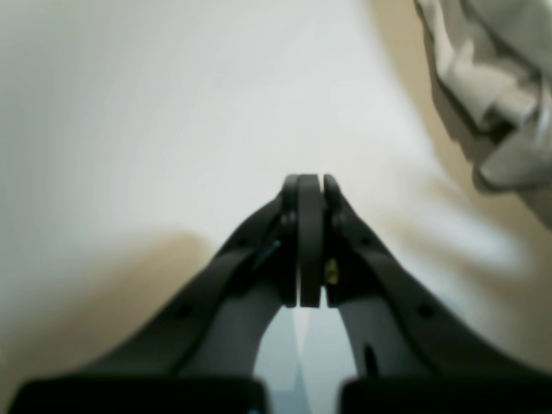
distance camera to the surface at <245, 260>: 8cm.
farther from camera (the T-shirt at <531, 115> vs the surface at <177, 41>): The surface at <177, 41>.
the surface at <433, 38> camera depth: 19cm.
